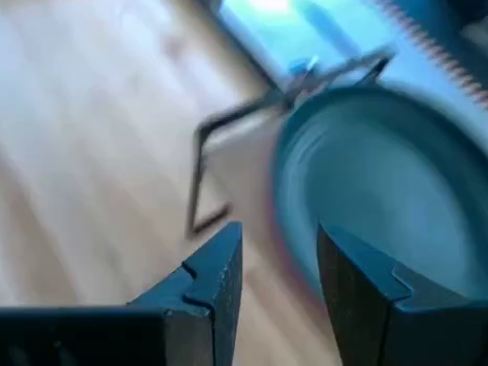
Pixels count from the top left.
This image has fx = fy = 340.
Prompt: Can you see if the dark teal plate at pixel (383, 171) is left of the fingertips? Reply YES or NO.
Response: NO

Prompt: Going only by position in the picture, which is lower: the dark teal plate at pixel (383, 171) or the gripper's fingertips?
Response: the gripper's fingertips

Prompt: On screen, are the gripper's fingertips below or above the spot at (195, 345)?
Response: above

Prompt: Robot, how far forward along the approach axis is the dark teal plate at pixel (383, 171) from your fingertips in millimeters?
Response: 178 mm

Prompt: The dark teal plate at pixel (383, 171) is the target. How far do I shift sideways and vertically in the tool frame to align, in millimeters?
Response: 102 mm to the right; 42 mm down

